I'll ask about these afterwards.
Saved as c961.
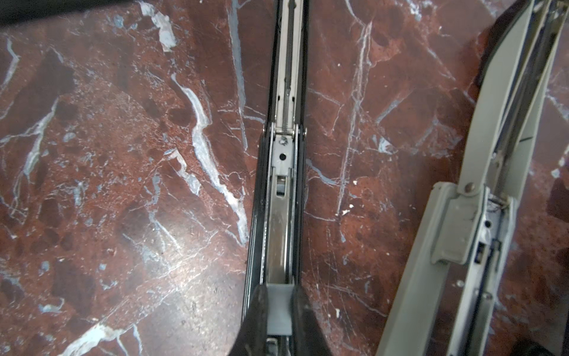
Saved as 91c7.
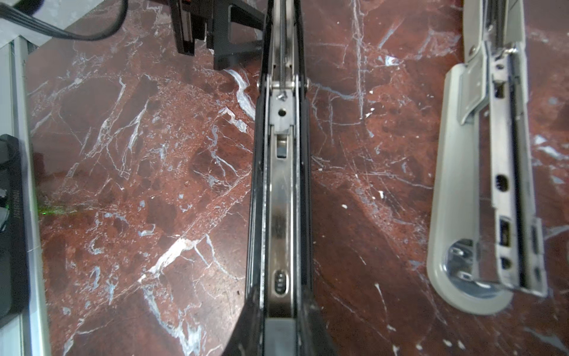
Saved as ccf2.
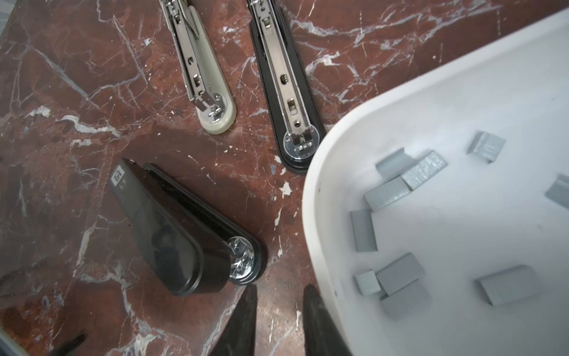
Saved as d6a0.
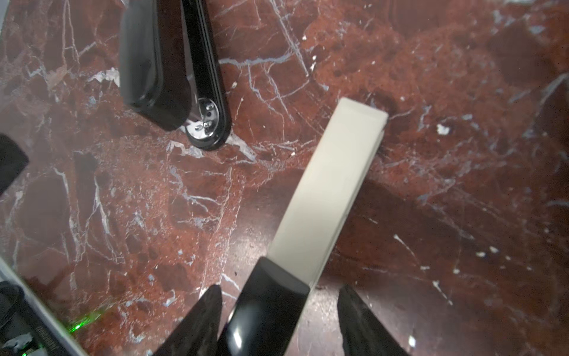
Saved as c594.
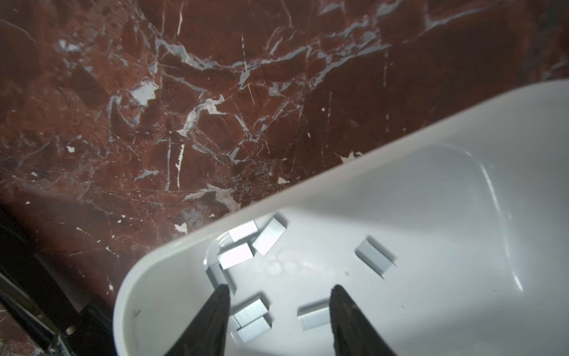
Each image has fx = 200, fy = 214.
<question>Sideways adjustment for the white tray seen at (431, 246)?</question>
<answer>right by 11.1cm</answer>
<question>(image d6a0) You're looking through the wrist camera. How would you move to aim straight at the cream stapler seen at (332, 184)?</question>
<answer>right by 2.7cm, up by 4.4cm</answer>
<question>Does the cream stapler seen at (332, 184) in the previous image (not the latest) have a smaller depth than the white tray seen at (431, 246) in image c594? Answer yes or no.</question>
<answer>yes</answer>
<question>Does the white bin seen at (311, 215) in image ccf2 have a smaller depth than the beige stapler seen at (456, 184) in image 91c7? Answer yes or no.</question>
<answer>yes</answer>
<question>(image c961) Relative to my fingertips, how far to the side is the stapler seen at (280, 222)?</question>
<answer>right by 0.3cm</answer>
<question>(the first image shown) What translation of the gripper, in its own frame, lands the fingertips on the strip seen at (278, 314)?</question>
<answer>right by 0.2cm, down by 0.4cm, back by 0.6cm</answer>
